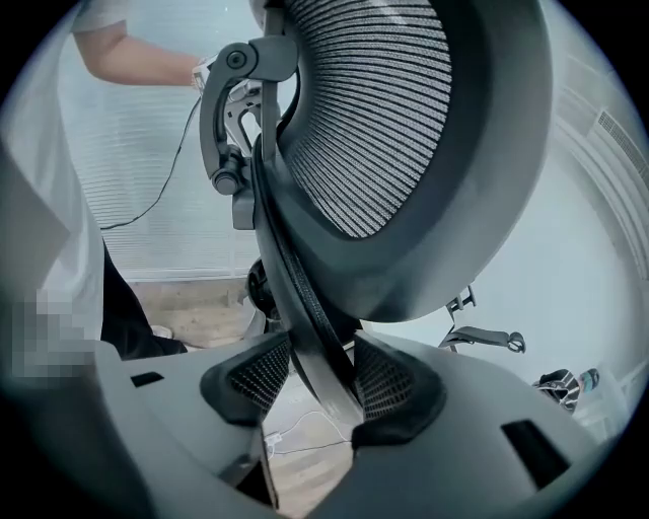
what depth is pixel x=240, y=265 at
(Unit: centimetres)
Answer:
97.7
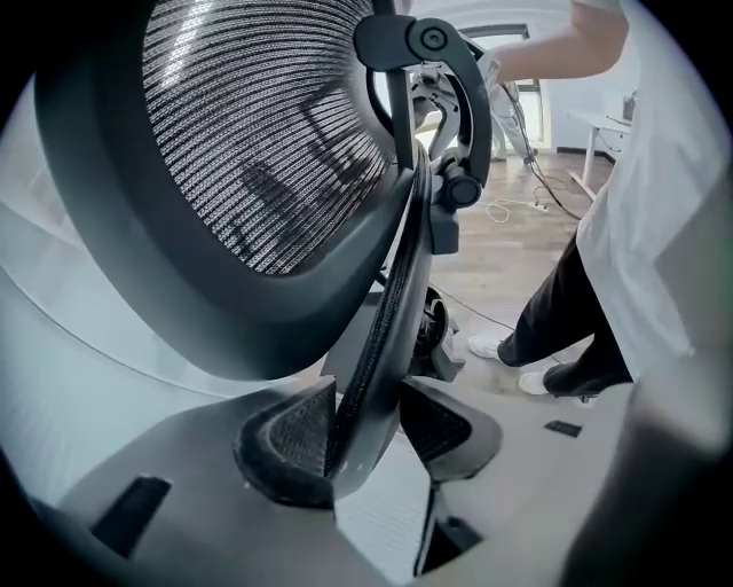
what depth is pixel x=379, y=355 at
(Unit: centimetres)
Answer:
8.6
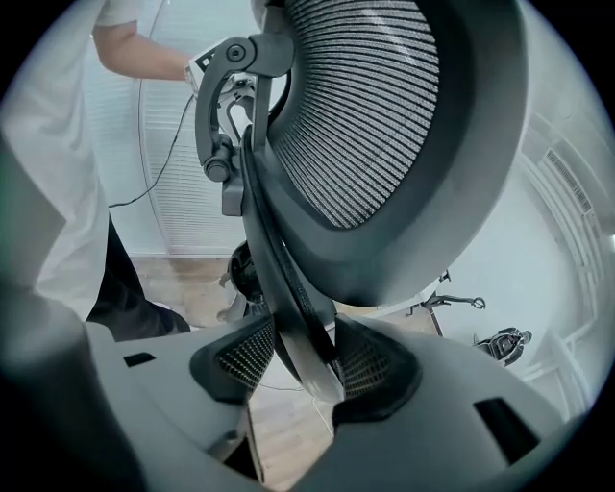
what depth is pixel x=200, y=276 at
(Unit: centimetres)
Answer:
91.9
